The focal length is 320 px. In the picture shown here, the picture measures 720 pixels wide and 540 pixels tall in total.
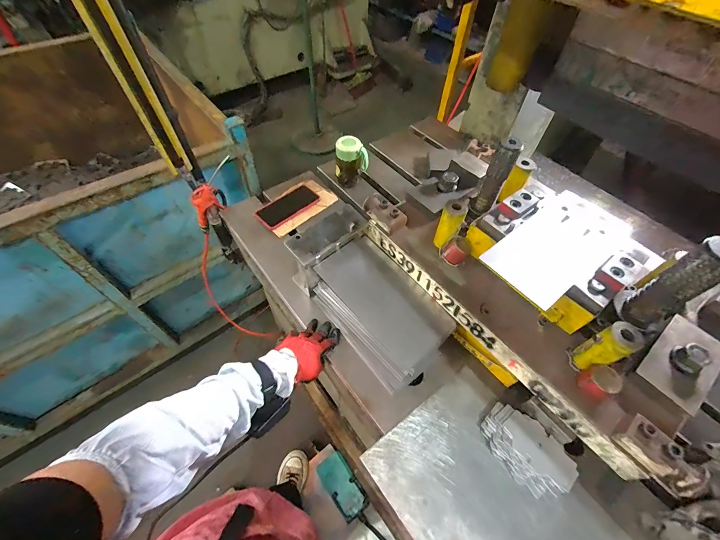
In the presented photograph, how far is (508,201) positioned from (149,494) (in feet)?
2.017

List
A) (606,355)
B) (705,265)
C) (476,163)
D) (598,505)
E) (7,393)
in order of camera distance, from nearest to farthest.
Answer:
(705,265), (606,355), (598,505), (476,163), (7,393)

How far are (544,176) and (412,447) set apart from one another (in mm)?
1226

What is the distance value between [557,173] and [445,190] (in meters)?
0.941

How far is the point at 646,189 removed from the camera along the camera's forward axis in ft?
5.193

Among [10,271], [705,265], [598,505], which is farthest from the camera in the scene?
[10,271]

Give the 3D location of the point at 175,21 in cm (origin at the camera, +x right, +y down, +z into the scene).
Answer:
(-119.2, -160.8, 208.0)

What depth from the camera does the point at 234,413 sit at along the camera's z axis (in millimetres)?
415

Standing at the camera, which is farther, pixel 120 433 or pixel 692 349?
pixel 692 349

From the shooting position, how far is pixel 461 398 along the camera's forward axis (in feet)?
1.959

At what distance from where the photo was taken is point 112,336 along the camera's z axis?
1.248 metres

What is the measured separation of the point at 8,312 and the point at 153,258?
40.5 cm

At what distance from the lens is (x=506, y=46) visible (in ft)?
1.135

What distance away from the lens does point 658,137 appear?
1484 mm

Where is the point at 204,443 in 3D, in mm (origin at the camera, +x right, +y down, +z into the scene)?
(-186, 208, 385)

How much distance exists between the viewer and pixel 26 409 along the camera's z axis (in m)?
1.222

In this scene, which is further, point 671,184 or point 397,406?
point 671,184

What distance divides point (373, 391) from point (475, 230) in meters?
0.348

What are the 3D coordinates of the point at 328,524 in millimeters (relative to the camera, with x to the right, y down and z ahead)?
(-113, 915, 1155)

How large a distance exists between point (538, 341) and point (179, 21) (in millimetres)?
2749

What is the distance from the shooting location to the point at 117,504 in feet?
0.842

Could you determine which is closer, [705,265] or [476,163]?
[705,265]

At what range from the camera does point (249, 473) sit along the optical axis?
1147 mm
